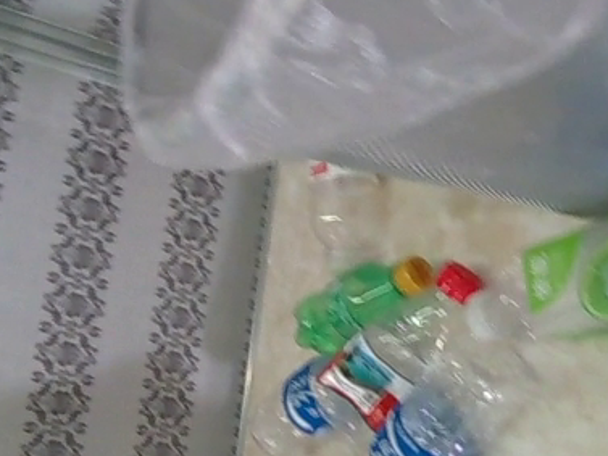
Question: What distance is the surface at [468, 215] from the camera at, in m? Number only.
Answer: 0.503

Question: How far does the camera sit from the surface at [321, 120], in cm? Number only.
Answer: 20.6

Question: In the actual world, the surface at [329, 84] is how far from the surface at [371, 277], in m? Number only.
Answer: 0.339

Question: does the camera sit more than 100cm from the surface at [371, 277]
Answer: no

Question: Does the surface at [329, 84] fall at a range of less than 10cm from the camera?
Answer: no

